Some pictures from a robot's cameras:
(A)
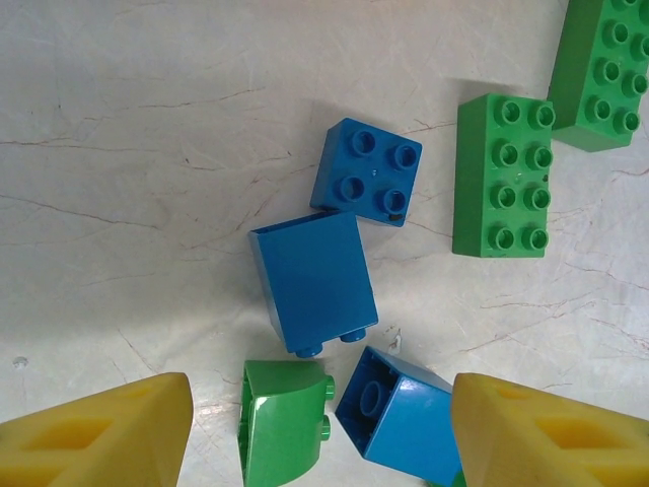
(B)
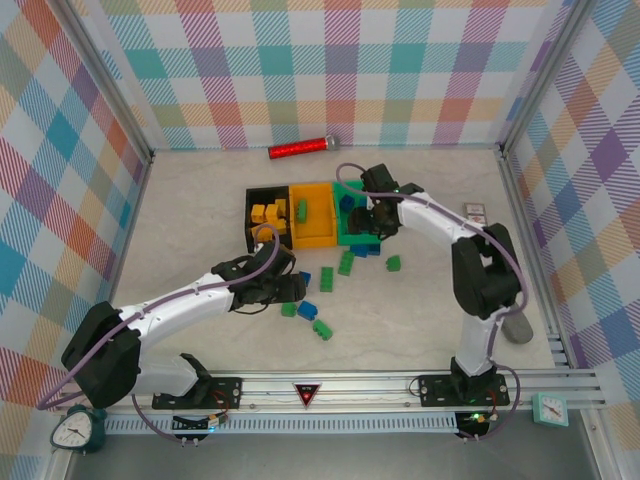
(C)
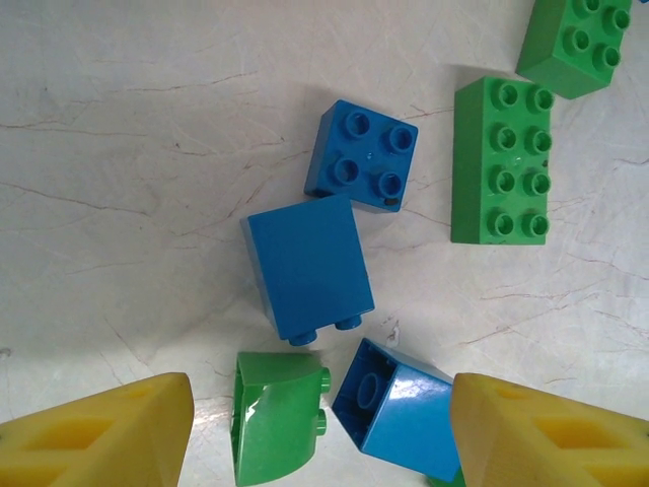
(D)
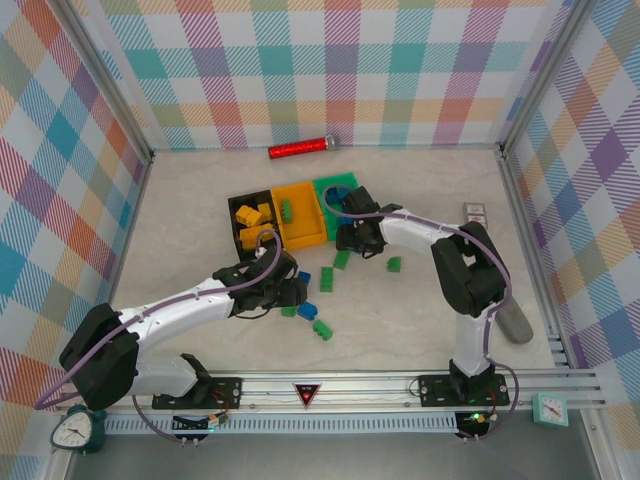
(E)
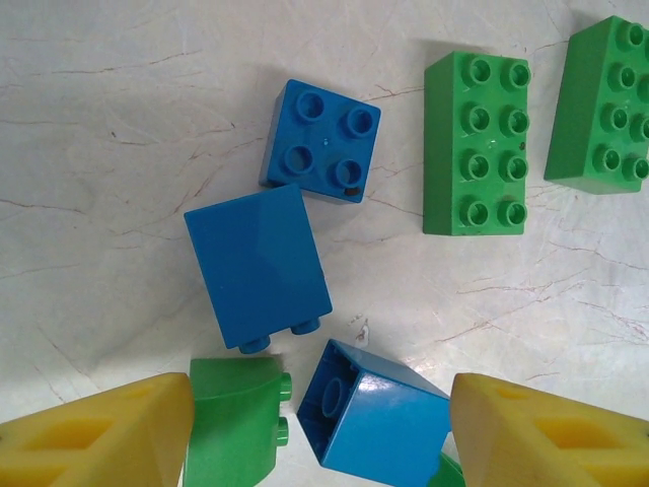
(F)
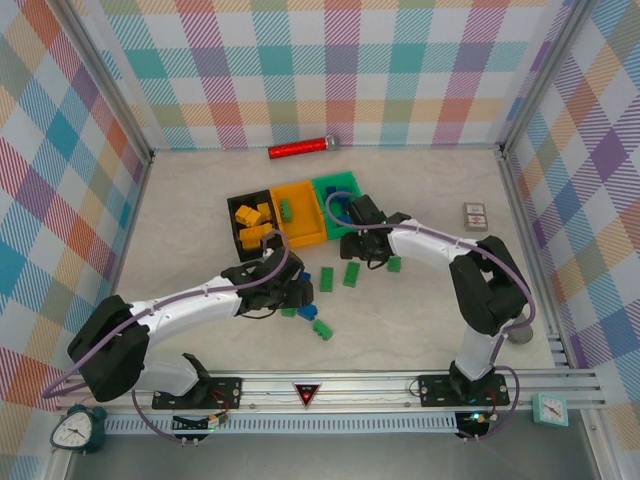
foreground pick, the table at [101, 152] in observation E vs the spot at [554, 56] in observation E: the table at [101, 152] in observation E
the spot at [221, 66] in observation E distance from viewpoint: 13.2 cm
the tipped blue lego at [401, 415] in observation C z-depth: 13.1 cm
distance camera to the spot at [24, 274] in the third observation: 12.8 cm
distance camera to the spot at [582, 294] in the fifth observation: 18.2 cm
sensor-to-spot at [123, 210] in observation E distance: 12.6 cm
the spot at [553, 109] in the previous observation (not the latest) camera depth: 17.0 cm
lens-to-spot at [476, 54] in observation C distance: 16.8 cm
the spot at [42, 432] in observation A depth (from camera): 6.5 cm
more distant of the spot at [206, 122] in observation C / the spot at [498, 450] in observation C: the spot at [206, 122] in observation C
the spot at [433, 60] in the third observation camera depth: 16.3 cm
